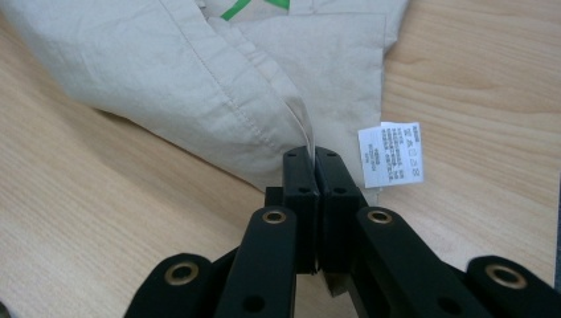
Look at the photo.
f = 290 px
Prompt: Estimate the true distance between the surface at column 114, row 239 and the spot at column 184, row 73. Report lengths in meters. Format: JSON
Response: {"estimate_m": 0.087}

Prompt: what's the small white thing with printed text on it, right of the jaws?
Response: It's a fabric label, like a care tag.

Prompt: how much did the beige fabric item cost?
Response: Can't tell, there's no way to read its cost from this photo.

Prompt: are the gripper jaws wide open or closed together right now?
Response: They're closed together, with the beige fabric at their tips.

